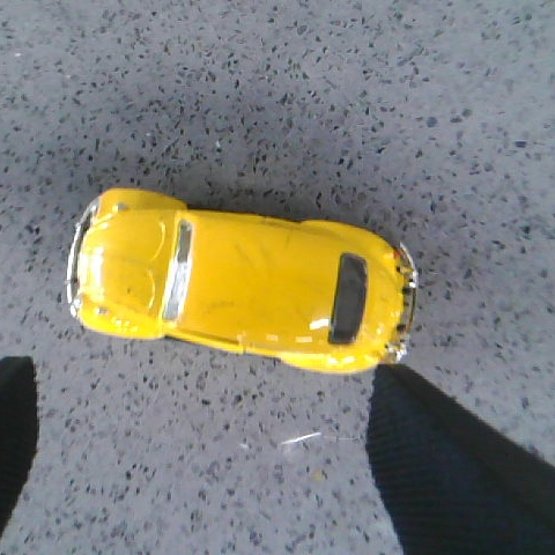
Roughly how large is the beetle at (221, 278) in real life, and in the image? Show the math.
Physical size: about 11.6 cm
Edges: (70, 253), (413, 311)
Size in the image = sqrt((413 - 70)^2 + (311 - 253)^2) = 348 px
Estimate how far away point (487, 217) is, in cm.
19.3
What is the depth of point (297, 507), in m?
0.194
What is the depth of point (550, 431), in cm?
18.7
